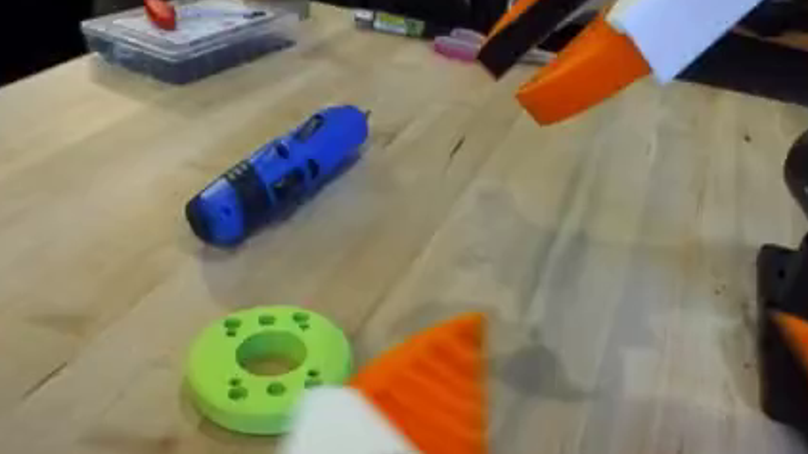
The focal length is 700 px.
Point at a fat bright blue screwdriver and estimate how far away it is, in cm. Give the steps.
Position in the image: (288, 169)
Edge pixels: (262, 147), (300, 202)
Size in the image = √((300 − 262)² + (202 − 147)²) = 67 px
Real size ≈ 4.9 cm
Distance from the camera = focal length × real size / size in the image = 700 × 4.9 / 67 = 51.2 cm
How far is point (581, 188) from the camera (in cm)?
62.5
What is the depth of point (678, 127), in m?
0.77
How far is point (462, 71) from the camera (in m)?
0.83
